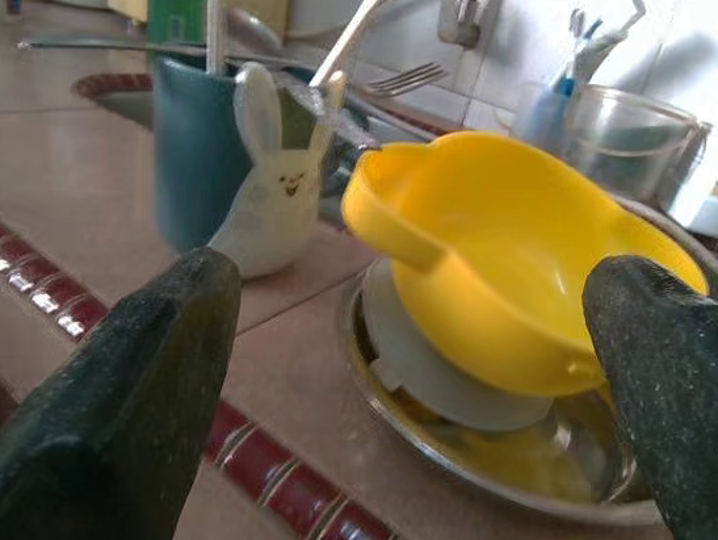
please estimate depth for the yellow bowl located at column 509, row 255
Reply in plain English. Looks like 22.7cm.
How far is the yellow bowl located at column 509, row 255 to pixel column 163, row 66? Reply in plain English. It comes to 16.3cm.
What's the distance to pixel column 133, row 422 from the camera position? Reply in plain English. It's about 5.9cm away.
How far does pixel column 544, row 460 lie from the point of view of this shot? Reply in plain English. The camera is 18.9cm from pixel column 544, row 460.
Pixel column 666, row 344 nearer to the lens than pixel column 491, row 145? yes
Which is the closer of the two, pixel column 163, row 66 or pixel column 427, row 276? Reply in plain English. The closer one is pixel column 427, row 276.
What distance separates pixel column 544, row 460 from pixel column 491, row 145? Reply in plain English. Roughly 12.5cm.
